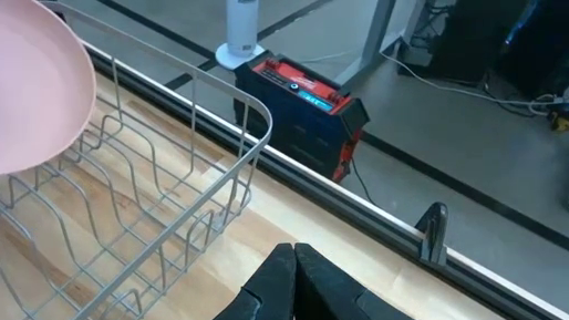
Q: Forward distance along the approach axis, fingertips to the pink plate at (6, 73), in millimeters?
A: Approximately 222 mm
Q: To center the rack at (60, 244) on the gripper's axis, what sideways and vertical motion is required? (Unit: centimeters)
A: 22.4 cm left and 11.9 cm down
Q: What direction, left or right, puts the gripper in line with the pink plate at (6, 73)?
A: Left
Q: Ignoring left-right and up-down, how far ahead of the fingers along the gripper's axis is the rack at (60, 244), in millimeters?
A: Approximately 229 mm
